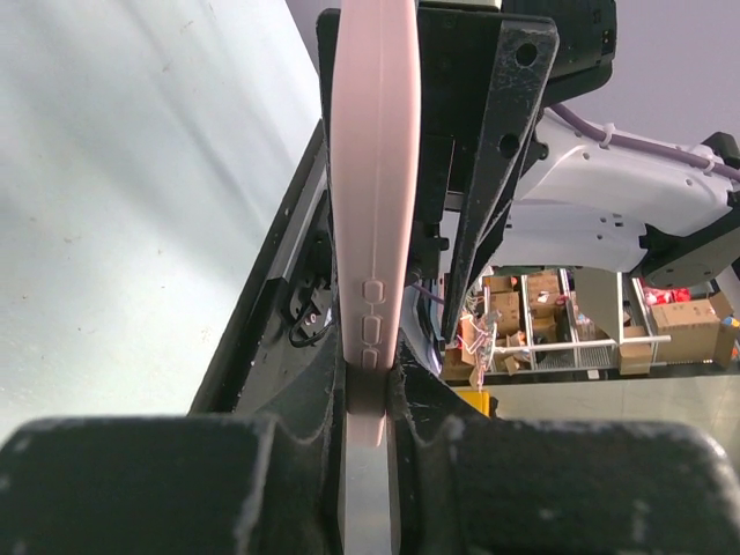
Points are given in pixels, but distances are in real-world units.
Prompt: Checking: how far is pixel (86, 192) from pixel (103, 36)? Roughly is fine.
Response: about 11 cm

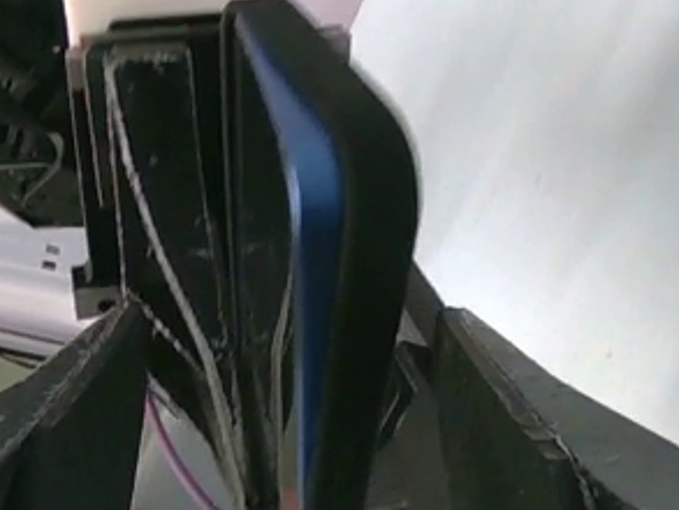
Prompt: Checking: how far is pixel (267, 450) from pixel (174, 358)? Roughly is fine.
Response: about 6 cm

